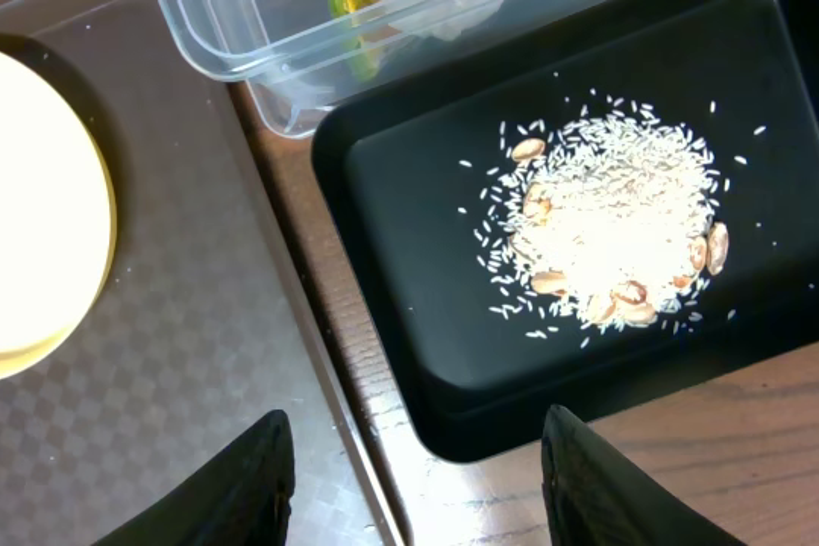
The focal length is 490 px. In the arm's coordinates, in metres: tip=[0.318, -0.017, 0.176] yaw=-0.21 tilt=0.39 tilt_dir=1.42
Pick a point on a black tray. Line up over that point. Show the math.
Black tray: at (787, 59)
Where the gripper would land: (418, 320)
Error right in the picture ≈ 0.198 m
Error up in the picture ≈ 0.144 m
Picture right, in the arm's axes = (cos(yaw), sin(yaw)) = (cos(-0.21), sin(-0.21)) = (0.978, -0.208)
Picture up, in the arm's axes = (-sin(yaw), cos(yaw)) = (0.208, 0.978)
Move = error right · picture right + error up · picture up = 0.198 · (0.978, -0.208) + 0.144 · (0.208, 0.978) = (0.224, 0.100) m
New position = tip + move = (0.318, -0.017) + (0.224, 0.100) = (0.542, 0.083) m
Length of the move = √(0.224² + 0.100²) = 0.245 m
Lined up already (within 0.02 m)? 0.245 ≥ 0.02, so no
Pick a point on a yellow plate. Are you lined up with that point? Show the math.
Yellow plate: at (20, 190)
Where the gripper would land: (418, 320)
Error right in the picture ≈ -0.227 m
Error up in the picture ≈ 0.073 m
Picture right, in the arm's axes = (cos(yaw), sin(yaw)) = (cos(-0.21), sin(-0.21)) = (0.978, -0.208)
Picture up, in the arm's axes = (-sin(yaw), cos(yaw)) = (0.208, 0.978)
Move = error right · picture right + error up · picture up = -0.227 · (0.978, -0.208) + 0.073 · (0.208, 0.978) = (-0.207, 0.119) m
New position = tip + move = (0.318, -0.017) + (-0.207, 0.119) = (0.111, 0.102) m
Length of the move = √((-0.207)² + 0.119²) = 0.239 m
Lined up (within 0.02 m)? 0.239 ≥ 0.02, so no
